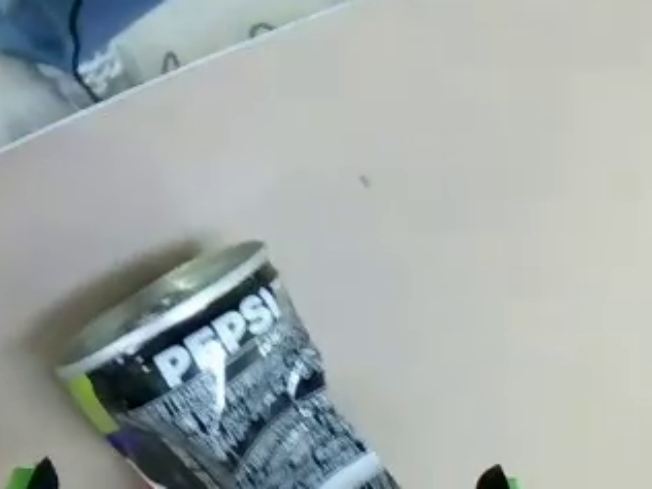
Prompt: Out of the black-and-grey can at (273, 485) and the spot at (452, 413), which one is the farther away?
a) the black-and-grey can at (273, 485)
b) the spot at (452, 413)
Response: b

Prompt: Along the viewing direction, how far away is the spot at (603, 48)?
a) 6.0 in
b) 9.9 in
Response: b

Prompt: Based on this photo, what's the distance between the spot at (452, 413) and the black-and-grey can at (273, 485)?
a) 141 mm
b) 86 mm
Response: b

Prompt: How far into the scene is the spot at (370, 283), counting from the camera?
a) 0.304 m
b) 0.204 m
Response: b

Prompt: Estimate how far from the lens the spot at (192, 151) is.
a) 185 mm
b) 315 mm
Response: a

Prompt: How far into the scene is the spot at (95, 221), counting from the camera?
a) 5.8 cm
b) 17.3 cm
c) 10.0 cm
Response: b

